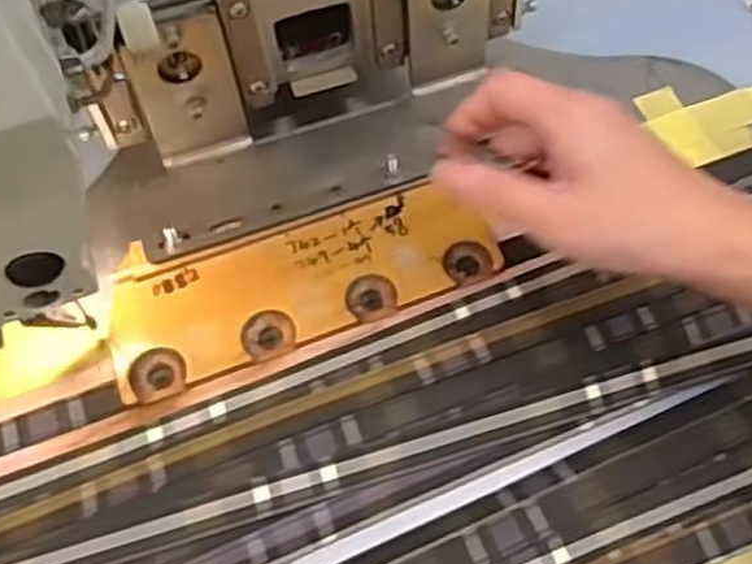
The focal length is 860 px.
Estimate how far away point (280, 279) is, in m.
0.407
